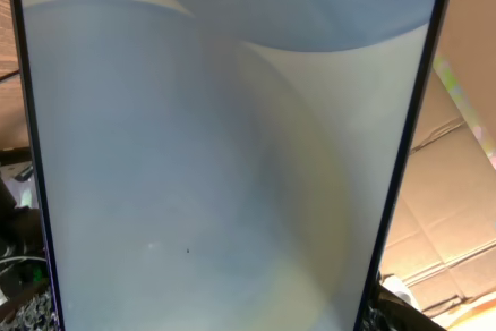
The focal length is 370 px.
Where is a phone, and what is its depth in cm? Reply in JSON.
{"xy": [225, 77], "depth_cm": 7.0}
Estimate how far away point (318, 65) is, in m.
0.069
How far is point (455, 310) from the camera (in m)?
0.944
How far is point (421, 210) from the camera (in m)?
0.928
